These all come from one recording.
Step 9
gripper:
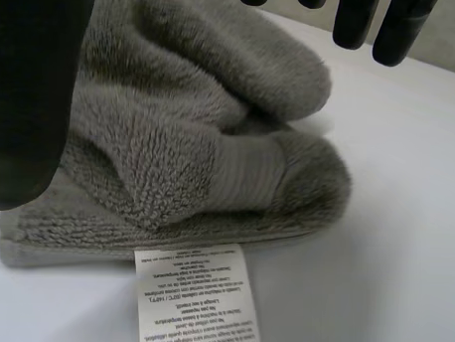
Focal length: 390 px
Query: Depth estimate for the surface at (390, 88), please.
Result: 511 millimeters
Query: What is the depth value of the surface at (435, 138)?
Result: 436 millimeters
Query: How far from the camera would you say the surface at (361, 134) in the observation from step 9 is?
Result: 431 millimeters
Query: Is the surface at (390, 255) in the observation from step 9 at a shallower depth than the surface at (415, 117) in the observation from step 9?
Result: yes
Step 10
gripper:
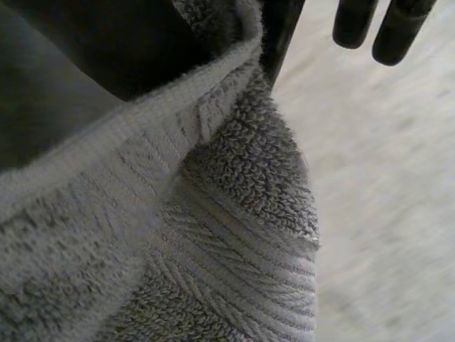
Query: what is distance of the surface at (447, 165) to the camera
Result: 566 millimeters
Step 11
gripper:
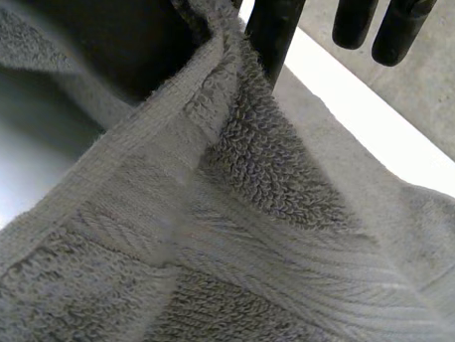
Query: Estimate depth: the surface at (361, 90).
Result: 641 millimeters
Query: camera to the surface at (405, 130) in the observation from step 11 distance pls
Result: 596 millimeters
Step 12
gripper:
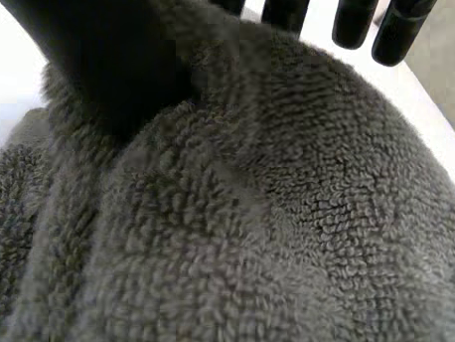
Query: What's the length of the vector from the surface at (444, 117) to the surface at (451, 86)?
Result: 58 millimeters
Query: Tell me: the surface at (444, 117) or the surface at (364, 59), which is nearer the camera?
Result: the surface at (364, 59)
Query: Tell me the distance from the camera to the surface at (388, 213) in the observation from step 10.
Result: 567 millimeters
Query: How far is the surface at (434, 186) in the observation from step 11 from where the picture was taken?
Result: 517 millimeters
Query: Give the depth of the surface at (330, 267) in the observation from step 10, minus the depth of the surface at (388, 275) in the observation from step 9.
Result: 256 millimeters
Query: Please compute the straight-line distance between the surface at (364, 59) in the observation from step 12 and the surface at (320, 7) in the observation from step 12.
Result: 107 millimeters
